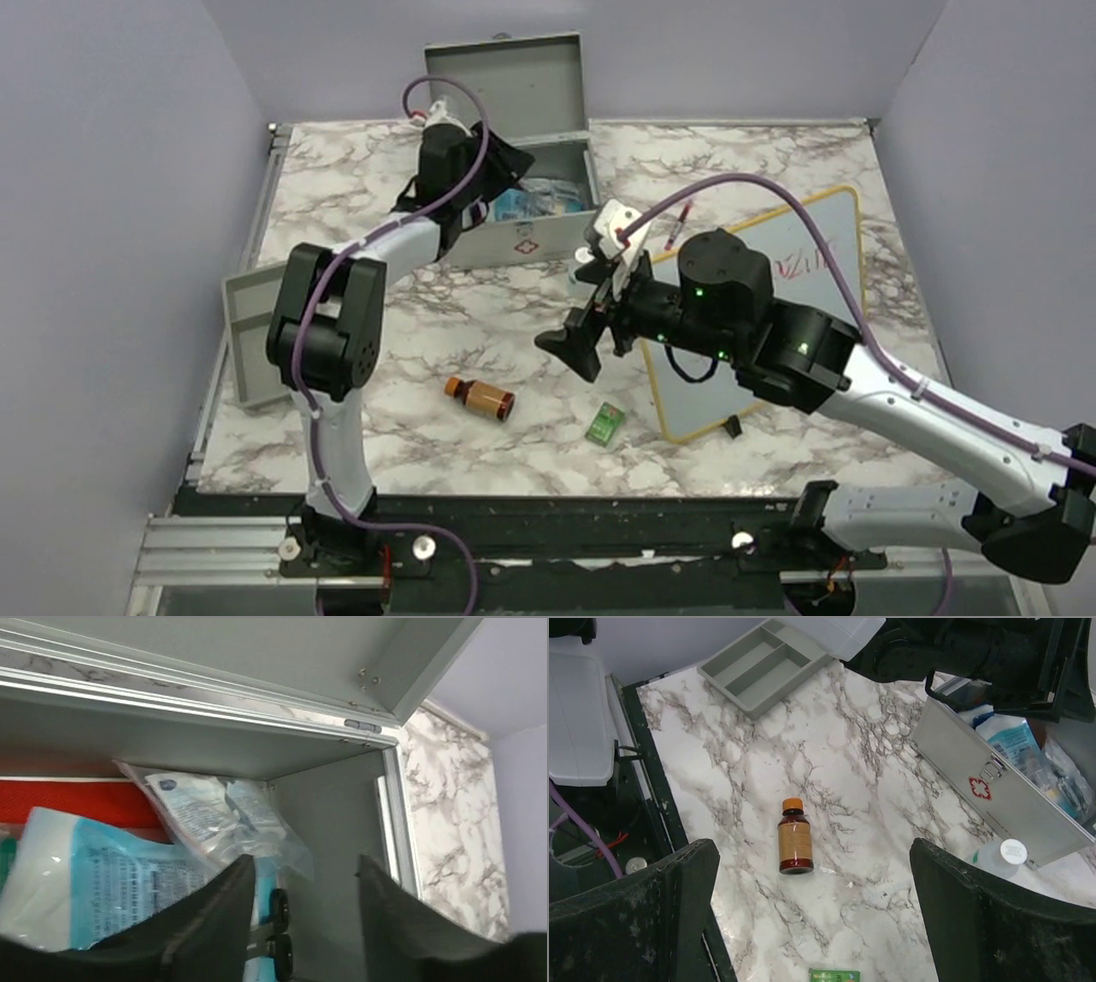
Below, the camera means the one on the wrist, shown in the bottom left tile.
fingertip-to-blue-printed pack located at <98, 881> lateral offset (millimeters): 85 to the left
